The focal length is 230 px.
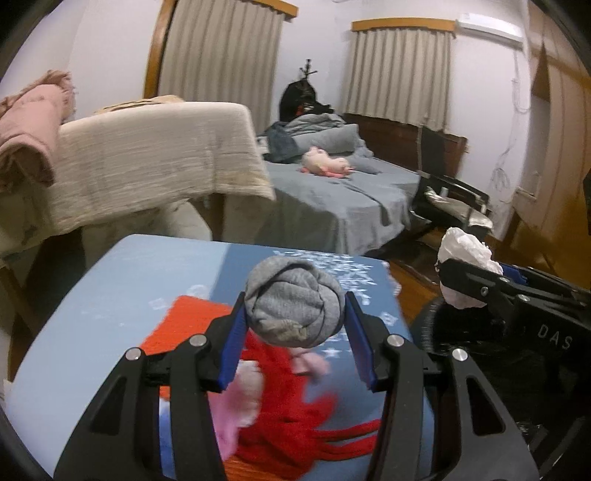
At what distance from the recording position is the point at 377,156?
267.6 cm

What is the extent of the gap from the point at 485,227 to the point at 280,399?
1.400 m

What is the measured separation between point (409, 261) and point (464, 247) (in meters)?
1.480

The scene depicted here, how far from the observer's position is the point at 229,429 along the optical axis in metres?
0.126

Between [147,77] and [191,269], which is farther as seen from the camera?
[147,77]

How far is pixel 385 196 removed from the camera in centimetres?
113.5

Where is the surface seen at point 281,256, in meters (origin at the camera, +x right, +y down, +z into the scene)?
(-0.008, 0.007, 0.113)

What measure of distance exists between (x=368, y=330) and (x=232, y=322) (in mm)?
57

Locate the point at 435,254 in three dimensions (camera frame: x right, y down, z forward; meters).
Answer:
(1.105, 0.089, 1.576)

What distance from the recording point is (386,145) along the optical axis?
2.536 metres

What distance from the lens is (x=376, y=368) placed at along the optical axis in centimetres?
6.7

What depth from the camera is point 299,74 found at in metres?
2.558

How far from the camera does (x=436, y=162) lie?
1.265m

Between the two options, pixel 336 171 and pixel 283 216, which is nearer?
pixel 283 216

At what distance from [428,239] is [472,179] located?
1023mm

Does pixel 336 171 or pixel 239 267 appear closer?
pixel 239 267

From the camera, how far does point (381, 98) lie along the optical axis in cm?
235.7

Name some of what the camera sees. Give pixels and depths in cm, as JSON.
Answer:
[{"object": "rolled grey knit ball", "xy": [294, 302], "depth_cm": 10.2}, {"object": "fuzzy pink scrap", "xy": [236, 403], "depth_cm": 15.3}]
